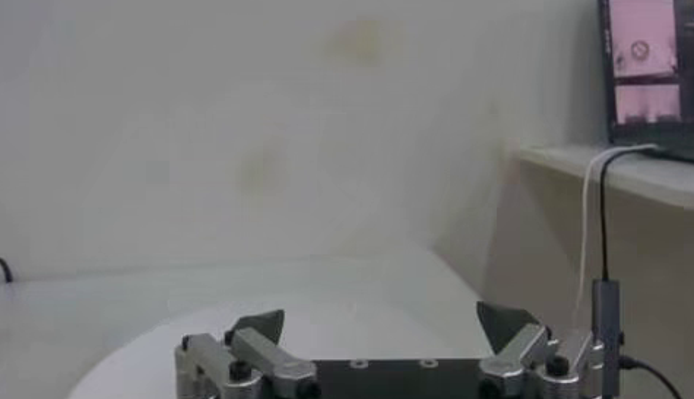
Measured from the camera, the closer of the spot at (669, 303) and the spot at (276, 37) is the spot at (276, 37).
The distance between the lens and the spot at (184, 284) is 660 mm.
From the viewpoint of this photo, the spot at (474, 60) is 734 mm away.
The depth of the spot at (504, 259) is 800 mm.
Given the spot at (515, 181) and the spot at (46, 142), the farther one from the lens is the spot at (515, 181).
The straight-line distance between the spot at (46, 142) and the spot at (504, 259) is 713 mm.
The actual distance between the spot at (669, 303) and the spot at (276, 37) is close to 803 mm.
